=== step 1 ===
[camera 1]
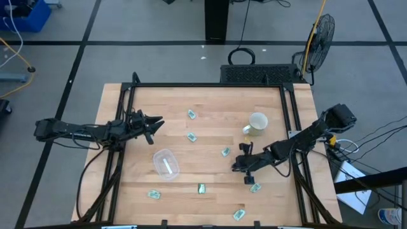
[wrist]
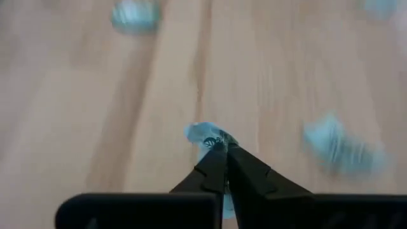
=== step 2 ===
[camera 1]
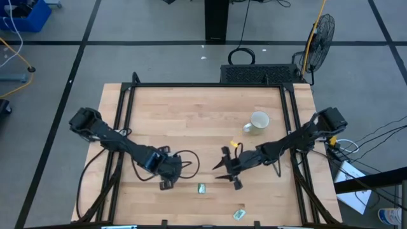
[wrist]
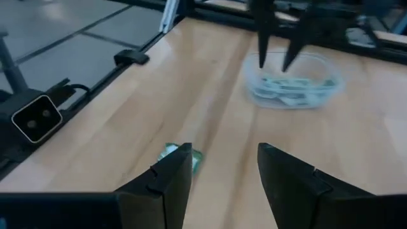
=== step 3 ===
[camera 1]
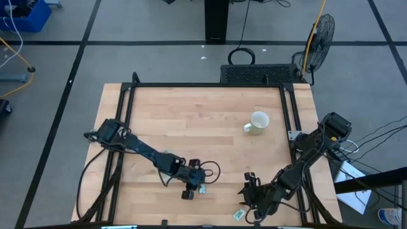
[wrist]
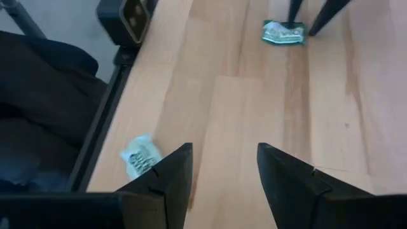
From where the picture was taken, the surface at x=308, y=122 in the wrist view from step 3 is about 18.9 centimetres away.
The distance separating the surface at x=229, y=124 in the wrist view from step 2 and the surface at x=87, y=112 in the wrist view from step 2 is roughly 19.3 centimetres.
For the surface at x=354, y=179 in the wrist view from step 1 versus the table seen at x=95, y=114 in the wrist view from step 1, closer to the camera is the surface at x=354, y=179 in the wrist view from step 1.
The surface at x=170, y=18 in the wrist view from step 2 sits 46.9 centimetres from the camera.
